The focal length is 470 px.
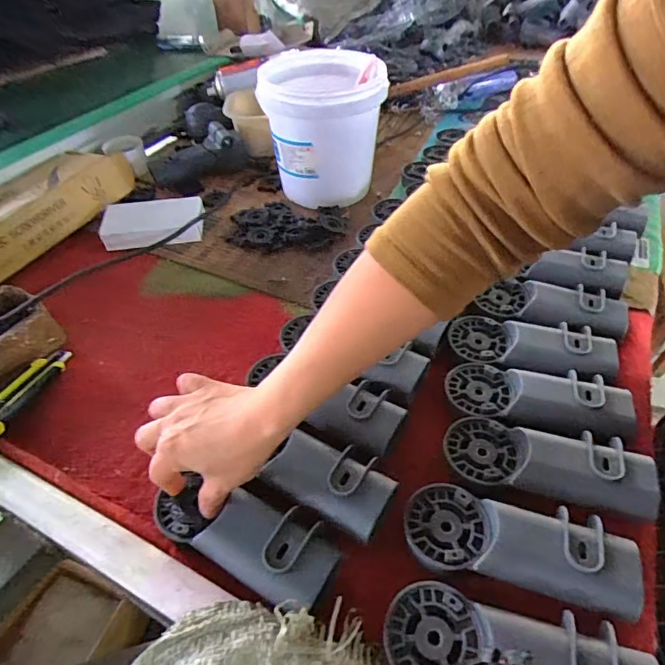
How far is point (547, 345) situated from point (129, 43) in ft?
3.574

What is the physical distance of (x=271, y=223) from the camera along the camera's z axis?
0.675 m

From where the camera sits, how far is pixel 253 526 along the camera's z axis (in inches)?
14.02

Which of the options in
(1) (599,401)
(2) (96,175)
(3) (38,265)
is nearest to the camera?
(1) (599,401)

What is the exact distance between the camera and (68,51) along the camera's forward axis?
0.916 meters

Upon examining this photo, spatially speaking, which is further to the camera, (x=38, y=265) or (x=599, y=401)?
(x=38, y=265)

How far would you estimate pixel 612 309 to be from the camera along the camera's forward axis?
1.653 feet

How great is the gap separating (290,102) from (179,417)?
1.448ft

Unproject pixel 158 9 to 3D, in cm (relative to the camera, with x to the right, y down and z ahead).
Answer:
(-42.0, -78.2, 112.9)

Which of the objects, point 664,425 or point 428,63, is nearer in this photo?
point 664,425

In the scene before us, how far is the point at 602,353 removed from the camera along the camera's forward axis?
465 millimetres

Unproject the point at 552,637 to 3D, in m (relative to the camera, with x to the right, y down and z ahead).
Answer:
(0.142, 0.197, 0.301)

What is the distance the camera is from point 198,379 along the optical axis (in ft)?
1.250

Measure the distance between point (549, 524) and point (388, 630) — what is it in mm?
141

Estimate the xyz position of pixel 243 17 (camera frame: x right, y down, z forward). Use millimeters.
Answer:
(-212, -747, 1107)

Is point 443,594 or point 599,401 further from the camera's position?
point 599,401

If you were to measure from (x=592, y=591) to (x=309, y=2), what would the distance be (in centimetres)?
133.6

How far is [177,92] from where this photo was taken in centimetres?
89.4

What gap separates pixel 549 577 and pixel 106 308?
21.14 inches

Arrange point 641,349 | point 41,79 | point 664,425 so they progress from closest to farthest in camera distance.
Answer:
point 641,349
point 664,425
point 41,79

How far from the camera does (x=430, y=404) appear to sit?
0.477 m

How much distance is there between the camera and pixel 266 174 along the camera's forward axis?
0.811 m

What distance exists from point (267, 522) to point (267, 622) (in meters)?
0.068
